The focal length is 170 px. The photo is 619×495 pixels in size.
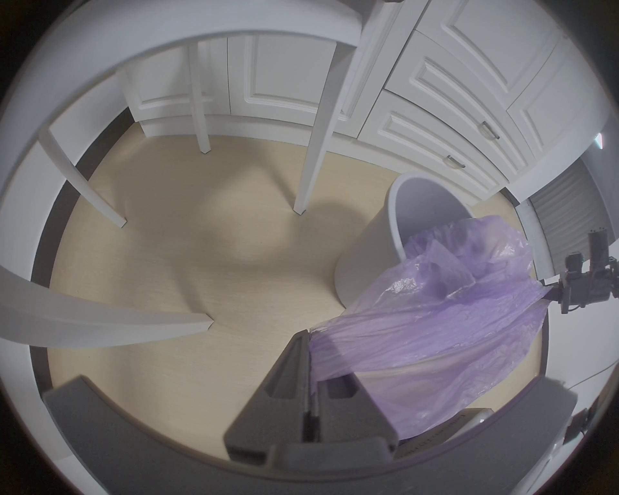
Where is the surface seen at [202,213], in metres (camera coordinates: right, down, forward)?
(-0.261, -0.085, 0.361)

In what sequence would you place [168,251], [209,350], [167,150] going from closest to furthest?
1. [209,350]
2. [168,251]
3. [167,150]

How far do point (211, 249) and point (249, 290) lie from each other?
0.412 feet

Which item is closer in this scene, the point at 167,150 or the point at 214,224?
the point at 214,224

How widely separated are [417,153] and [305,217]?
47.2 cm

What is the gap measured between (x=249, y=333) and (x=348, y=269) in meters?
0.227

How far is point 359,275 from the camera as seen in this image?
24.8 centimetres

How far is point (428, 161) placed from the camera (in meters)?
0.498

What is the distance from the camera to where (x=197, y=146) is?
17.04 inches

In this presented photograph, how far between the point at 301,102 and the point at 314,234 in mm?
374

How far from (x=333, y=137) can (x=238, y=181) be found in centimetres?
33.2

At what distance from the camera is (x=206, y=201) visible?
1.225 feet

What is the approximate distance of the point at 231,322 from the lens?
293 mm

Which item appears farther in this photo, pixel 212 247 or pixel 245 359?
pixel 212 247

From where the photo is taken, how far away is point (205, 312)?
0.945 ft

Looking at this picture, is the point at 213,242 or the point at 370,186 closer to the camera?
the point at 213,242

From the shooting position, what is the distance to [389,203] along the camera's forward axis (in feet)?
0.544

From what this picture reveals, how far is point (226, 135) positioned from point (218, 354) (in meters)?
0.639

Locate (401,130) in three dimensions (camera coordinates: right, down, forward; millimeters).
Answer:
(285, -367, 412)

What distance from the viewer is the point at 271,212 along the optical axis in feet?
1.317

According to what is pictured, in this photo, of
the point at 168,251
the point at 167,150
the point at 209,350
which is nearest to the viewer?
the point at 209,350

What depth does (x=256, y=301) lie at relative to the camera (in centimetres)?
32.0

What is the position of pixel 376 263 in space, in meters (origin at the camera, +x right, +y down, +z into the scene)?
(0.081, 0.018, 0.194)
